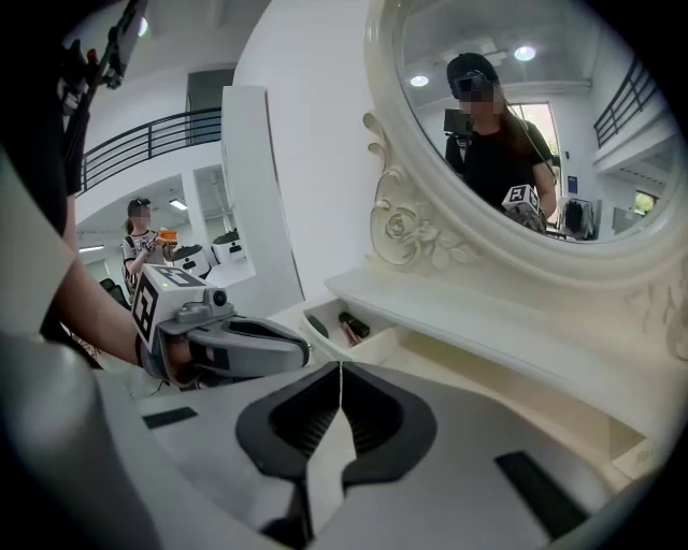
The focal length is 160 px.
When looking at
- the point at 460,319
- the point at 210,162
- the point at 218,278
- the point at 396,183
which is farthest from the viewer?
the point at 210,162

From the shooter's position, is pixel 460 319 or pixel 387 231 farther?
pixel 387 231

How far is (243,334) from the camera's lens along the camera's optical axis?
126mm

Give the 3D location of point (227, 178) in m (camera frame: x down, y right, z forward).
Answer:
(-0.520, -0.603, 0.650)

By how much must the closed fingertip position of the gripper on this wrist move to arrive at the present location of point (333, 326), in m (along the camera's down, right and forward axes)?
(0.042, -0.015, 0.219)

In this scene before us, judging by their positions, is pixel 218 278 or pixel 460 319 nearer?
pixel 460 319

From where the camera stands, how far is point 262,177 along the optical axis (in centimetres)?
73.2

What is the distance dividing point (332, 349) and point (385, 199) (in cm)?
27.6

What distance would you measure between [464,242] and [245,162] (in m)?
1.004

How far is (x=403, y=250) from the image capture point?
0.293 metres

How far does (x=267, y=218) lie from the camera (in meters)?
0.815

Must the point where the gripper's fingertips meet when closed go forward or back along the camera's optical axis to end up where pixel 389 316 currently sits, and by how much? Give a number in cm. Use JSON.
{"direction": "forward", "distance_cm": 10.2}

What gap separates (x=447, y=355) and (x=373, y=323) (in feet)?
0.441

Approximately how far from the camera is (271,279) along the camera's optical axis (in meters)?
0.919

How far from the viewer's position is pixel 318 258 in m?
0.687

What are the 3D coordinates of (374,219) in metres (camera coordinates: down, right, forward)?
(-0.125, 0.062, 0.323)

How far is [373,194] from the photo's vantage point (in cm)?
35.2

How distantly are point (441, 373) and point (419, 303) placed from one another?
11.0cm

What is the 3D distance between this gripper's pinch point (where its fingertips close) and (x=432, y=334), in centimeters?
12.4

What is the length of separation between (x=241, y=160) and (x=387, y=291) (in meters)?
0.967

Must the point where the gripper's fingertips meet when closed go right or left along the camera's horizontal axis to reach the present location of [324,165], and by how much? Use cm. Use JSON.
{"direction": "left", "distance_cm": 5.8}

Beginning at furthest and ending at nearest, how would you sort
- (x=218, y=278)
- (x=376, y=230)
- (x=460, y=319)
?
(x=218, y=278), (x=376, y=230), (x=460, y=319)

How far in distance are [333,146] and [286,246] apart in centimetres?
63.2

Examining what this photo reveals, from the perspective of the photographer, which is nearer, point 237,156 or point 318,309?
point 318,309

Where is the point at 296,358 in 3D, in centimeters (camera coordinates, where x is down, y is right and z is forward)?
(6.4, -3.9, 12.2)

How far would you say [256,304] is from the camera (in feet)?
2.972

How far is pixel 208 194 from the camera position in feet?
6.695
